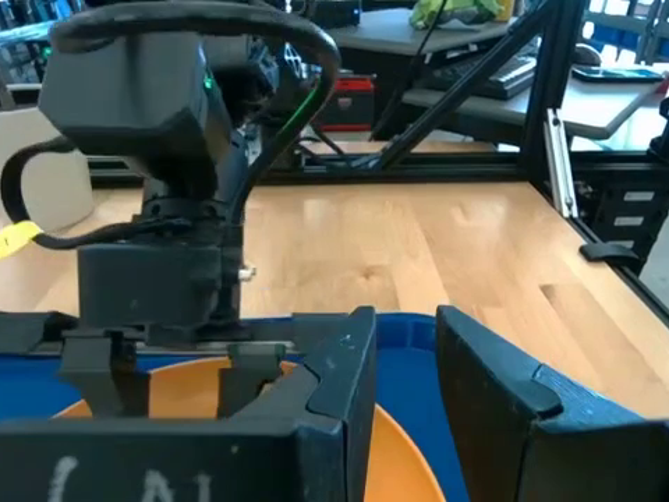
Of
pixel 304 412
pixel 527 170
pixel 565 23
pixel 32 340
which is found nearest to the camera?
pixel 304 412

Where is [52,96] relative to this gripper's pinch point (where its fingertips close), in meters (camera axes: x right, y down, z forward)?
(-0.110, -0.071, 0.045)

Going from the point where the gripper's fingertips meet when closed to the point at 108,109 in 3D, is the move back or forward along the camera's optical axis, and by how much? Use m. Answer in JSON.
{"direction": "forward", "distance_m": 0.044}

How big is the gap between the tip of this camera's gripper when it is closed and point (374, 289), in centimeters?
32.2

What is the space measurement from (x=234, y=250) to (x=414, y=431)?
17.8cm

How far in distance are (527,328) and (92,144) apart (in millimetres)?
347

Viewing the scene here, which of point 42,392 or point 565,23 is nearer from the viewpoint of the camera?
point 42,392

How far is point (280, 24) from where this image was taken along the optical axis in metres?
0.13

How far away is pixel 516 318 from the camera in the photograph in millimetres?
389

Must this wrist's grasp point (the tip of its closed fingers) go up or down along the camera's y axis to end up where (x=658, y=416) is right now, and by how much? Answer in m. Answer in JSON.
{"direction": "down", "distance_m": 0.095}

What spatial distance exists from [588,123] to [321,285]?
1.588 ft

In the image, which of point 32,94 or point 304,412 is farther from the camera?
point 32,94

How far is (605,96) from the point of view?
0.76m

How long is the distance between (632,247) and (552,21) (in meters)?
0.38

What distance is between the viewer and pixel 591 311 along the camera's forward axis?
0.39 metres

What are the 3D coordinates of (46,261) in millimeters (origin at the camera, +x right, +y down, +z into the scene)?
(-294, 11, 479)

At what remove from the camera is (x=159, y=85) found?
15.0 cm

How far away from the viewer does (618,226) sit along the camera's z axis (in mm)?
672

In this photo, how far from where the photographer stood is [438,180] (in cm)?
64.0

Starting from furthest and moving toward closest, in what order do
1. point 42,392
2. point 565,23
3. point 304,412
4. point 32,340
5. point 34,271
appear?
point 565,23, point 34,271, point 42,392, point 32,340, point 304,412

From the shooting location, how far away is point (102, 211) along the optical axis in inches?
22.52

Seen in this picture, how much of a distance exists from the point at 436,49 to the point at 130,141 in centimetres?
77.3

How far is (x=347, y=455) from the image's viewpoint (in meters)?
0.06

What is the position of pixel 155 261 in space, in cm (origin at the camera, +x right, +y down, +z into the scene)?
(-6.8, 0.4, 17.6)

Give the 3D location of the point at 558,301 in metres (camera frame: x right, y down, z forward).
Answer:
(0.209, 0.047, 0.407)

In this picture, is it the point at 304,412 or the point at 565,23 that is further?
the point at 565,23

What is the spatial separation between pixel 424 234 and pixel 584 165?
320 millimetres
